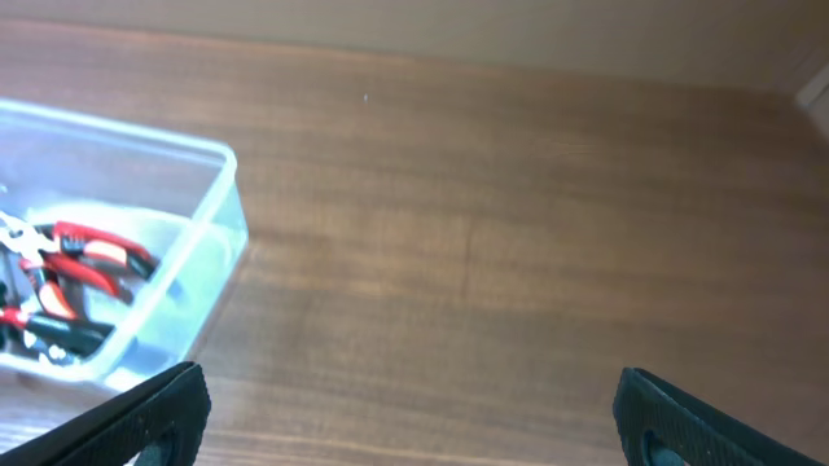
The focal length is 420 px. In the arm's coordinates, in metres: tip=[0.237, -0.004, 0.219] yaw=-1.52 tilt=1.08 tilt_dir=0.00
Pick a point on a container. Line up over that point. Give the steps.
Container: pixel (134, 180)
Where the gripper would land: below the image
Gap right in the image ≈ -0.262 m
Gap up in the image ≈ 0.266 m
Image right, in the arm's axes = (cos(yaw), sin(yaw)) = (cos(-1.52), sin(-1.52)) = (0.051, -0.999)
Image up, in the arm's axes = (-sin(yaw), cos(yaw)) = (0.999, 0.051)
Move = gap right × image right + gap up × image up = -0.262 × (0.051, -0.999) + 0.266 × (0.999, 0.051) = (0.252, 0.275) m
New position = tip + move = (0.237, -0.004) + (0.252, 0.275) = (0.489, 0.271) m
Distance to move = √(0.252² + 0.275²) = 0.373 m
Lined up before moving (within 0.02 m)? 0.373 ≥ 0.02, so no
